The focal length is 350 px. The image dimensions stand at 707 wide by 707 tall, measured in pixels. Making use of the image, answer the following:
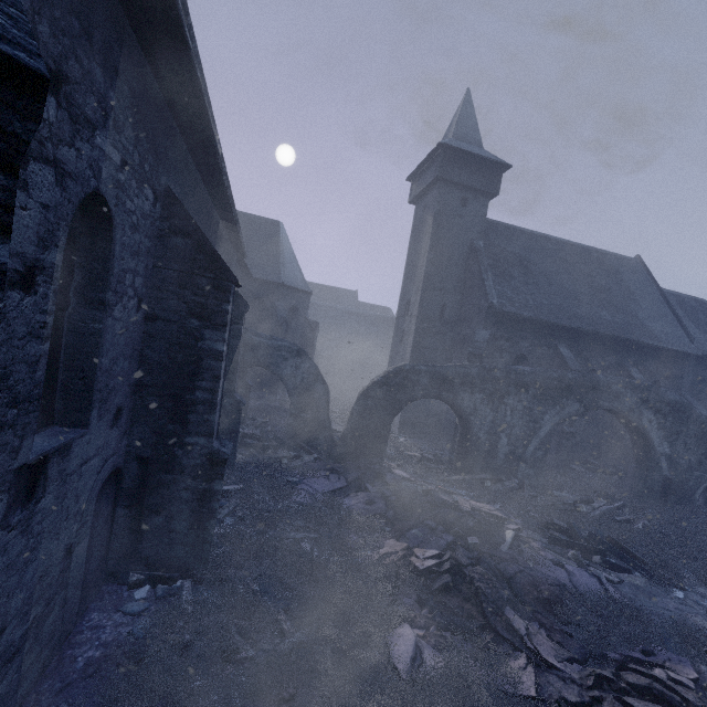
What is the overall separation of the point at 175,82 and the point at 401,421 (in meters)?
16.6

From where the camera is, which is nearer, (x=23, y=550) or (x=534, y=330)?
(x=23, y=550)

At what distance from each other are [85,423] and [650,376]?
24.5 m

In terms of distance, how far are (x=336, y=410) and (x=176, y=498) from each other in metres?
16.8

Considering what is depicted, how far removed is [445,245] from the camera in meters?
18.9

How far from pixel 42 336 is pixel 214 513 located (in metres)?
3.94

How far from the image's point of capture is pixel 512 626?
5332 millimetres

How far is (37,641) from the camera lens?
380 centimetres

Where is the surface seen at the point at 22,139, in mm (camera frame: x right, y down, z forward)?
(-1050, -679, 1122)

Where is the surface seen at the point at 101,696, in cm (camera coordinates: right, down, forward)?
(-259, 352, 362)

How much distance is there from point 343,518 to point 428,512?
7.30 feet

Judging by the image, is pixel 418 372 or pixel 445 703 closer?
pixel 445 703

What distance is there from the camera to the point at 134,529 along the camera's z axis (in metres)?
5.58

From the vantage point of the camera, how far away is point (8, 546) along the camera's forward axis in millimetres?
3078

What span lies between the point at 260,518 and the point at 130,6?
310 inches

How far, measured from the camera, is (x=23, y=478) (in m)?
3.14

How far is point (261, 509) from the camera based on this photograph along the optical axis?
8.04 meters

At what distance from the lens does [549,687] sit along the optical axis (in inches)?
178

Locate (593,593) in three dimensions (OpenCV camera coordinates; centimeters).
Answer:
(479, 479, 704)

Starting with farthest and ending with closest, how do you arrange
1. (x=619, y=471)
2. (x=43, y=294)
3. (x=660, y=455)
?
1. (x=619, y=471)
2. (x=660, y=455)
3. (x=43, y=294)

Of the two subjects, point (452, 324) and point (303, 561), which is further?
point (452, 324)

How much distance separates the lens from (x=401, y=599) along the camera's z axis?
19.9 ft

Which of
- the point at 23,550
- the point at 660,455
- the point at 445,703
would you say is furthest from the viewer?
the point at 660,455
